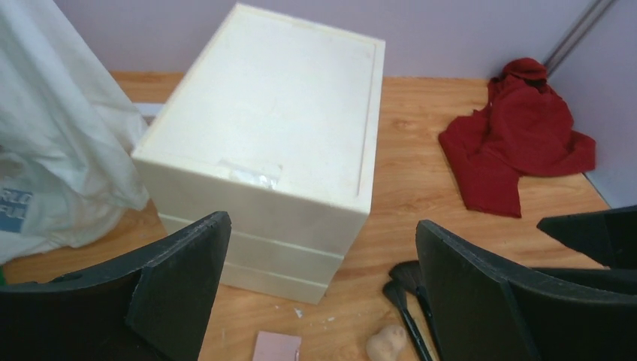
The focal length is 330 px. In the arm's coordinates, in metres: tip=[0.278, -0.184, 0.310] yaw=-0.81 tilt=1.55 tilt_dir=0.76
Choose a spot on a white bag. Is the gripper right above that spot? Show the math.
White bag: at (73, 125)
Where the gripper would land: (306, 274)
Error right in the image ≈ -0.177 m
Error up in the image ≈ 0.098 m
Image right, in the arm's axes = (cos(yaw), sin(yaw)) = (cos(-0.81), sin(-0.81)) = (0.689, -0.724)
Image up, in the arm's axes = (-sin(yaw), cos(yaw)) = (0.724, 0.689)
Move = error right × image right + error up × image up = -0.177 × (0.689, -0.724) + 0.098 × (0.724, 0.689) = (-0.051, 0.196) m
Target = tip + move = (0.278, -0.184) + (-0.051, 0.196) = (0.227, 0.012) m
Length of the move = √((-0.051)² + 0.196²) = 0.203 m
Lined up (within 0.02 m)? 0.203 ≥ 0.02, so no
